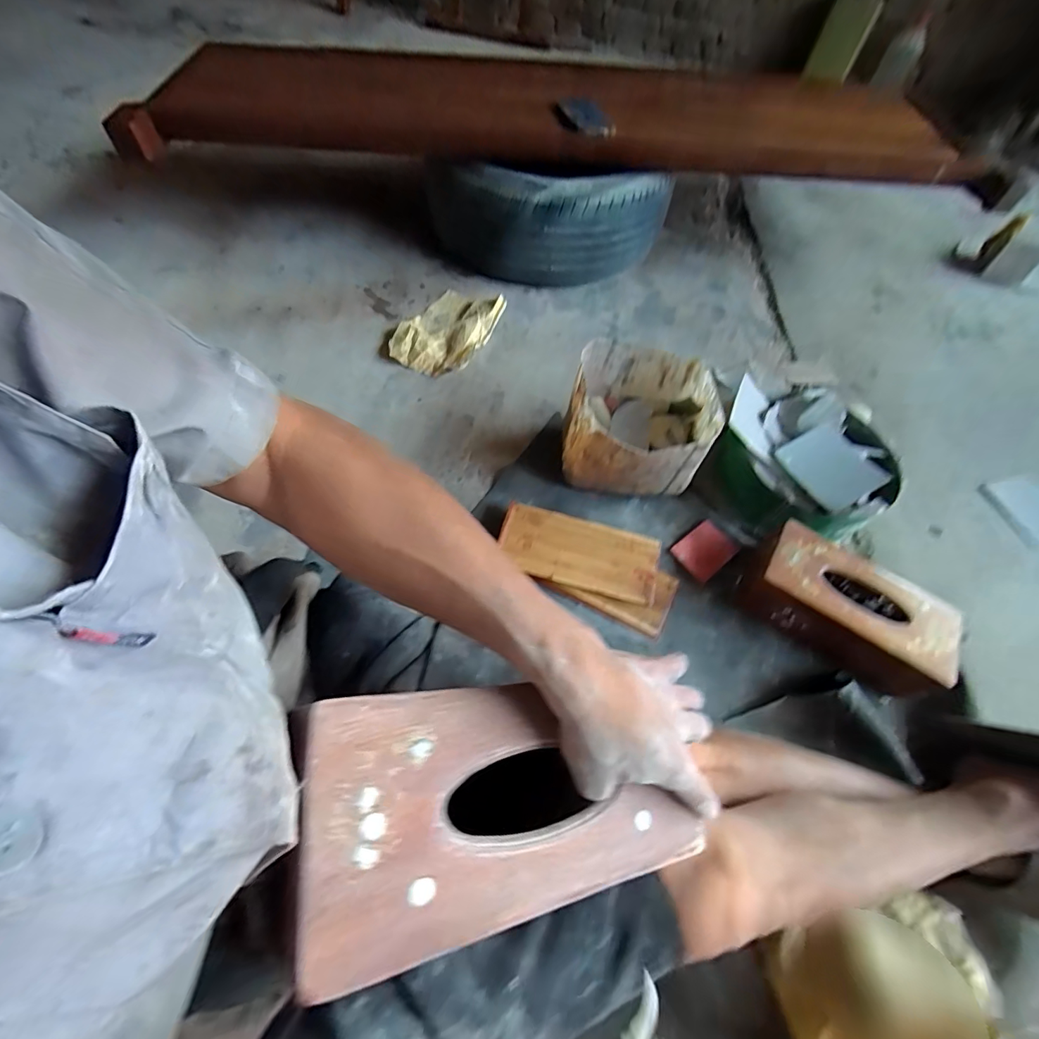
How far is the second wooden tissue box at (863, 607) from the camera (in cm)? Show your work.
Endpoints: (751, 559), (960, 672)
Real size ≈ 35.3 cm
Apparent size = sqrt((960 - 751)^2 + (672 - 559)^2) = 238 px
Focal length ≈ 460 px
Depth = focal length * real size / apparent size = 460 * 35.3 / 238 = 68.2 cm
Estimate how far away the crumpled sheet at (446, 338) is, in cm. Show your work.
Endpoints: (400, 365), (504, 297)
Real size ≈ 26.7 cm
Apparent size = sqrt((504 - 400)^2 + (365 - 297)^2) = 124 px
Depth = focal length * real size / apparent size = 460 * 26.7 / 124 = 99.0 cm
